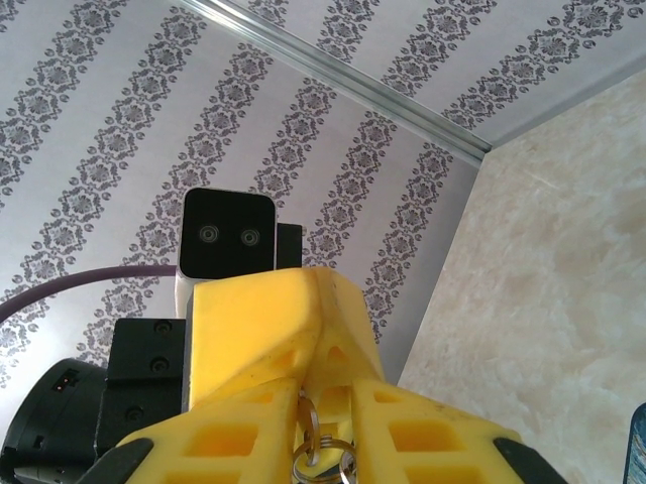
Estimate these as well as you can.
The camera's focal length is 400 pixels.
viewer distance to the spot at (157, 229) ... 68.6 centimeters
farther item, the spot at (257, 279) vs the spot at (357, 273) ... the spot at (357, 273)
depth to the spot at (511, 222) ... 56.8 centimeters
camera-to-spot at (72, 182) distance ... 66.6 centimeters
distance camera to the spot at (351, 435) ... 10.8 centimeters
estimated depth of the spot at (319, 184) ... 75.0 centimeters
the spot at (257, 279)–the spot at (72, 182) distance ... 71.0 centimeters
